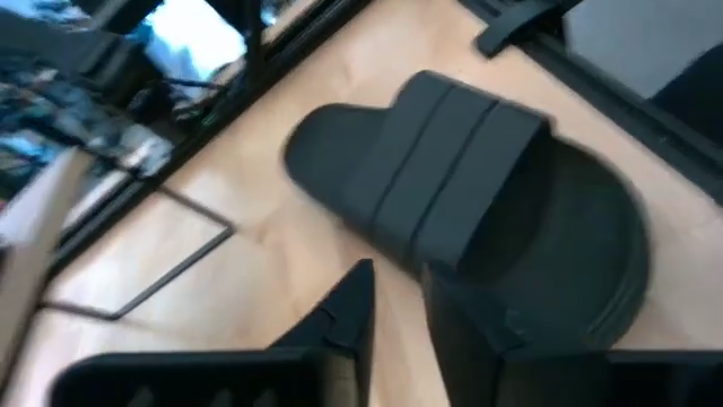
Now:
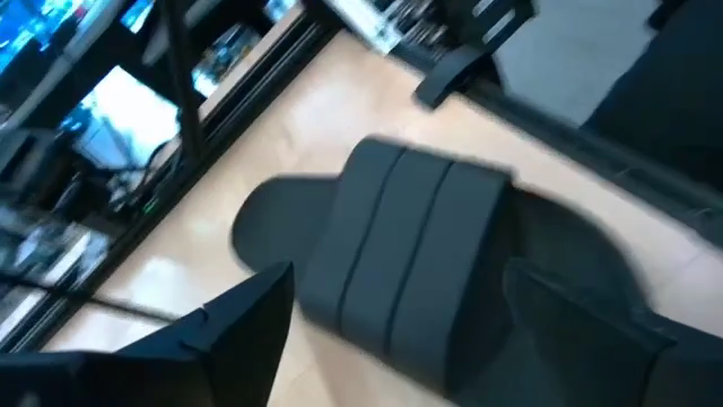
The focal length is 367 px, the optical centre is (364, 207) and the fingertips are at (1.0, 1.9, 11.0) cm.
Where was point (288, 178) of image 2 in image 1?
[342, 107]
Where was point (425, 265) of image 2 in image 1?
[454, 190]
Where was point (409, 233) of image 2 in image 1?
[445, 161]
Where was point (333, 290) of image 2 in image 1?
[369, 202]
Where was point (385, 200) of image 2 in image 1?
[428, 130]
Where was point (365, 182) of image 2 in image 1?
[412, 112]
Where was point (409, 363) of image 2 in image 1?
[424, 271]
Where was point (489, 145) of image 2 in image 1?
[536, 96]
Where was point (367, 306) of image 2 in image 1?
[396, 221]
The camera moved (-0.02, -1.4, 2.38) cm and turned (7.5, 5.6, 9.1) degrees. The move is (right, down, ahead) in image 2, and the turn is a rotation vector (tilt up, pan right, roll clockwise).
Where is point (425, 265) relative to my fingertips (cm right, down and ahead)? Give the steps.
In image 1: (454, 190)
Lens distortion: small
Corrected for the turn = (454, 190) rotated by (-7.5, -5.6, -9.1) degrees = (417, 227)
Disparity in y = 227 - 265 = -38 px
Pixels from centre = 227 - 207 = 20 px
Depth = (focal length × move down - pixels from centre × move ahead) / disparity = (367 × (-1.4) - 20 × 2.38) / (-38) = (-513.8 - 47.6) / (-38) = -561.4 / (-38) = 14.8 cm
Right of the camera = (x - centre x) × depth / focal length = (425 - 364) × 14.8 / 367 = 2.5 cm
Down from the camera = (y - centre y) × depth / focal length = (265 - 207) × 14.8 / 367 = 2.3 cm
From the fingertips = (right, down, depth) - fingertips = (2.5, 2.3, 14.8) - (1.0, 1.9, 11.0) = (1.5, 0.4, 3.8) cm
If I closed now, would that point be between the fingertips? no
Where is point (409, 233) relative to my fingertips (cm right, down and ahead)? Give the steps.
In image 1: (445, 161)
Lens distortion: small
Corrected for the turn = (445, 161) rotated by (-7.5, -5.6, -9.1) degrees = (403, 200)
Disparity in y = 200 - 233 = -33 px
Pixels from centre = 200 - 207 = -7 px
Depth = (focal length × move down - pixels from centre × move ahead) / disparity = (367 × (-1.4) - (-7) × 2.38) / (-33) = (-513.8 - (-16.66)) / (-33) = -497.14 / (-33) = 15.1 cm
Right of the camera = (x - centre x) × depth / focal length = (409 - 364) × 15.1 / 367 = 1.9 cm
Down from the camera = (y - centre y) × depth / focal length = (233 - 207) × 15.1 / 367 = 1.1 cm
From the fingertips = (right, down, depth) - fingertips = (1.9, 1.1, 15.1) - (1.0, 1.9, 11.0) = (0.9, -0.8, 4.1) cm
If I closed now, would that point be between the fingertips? no
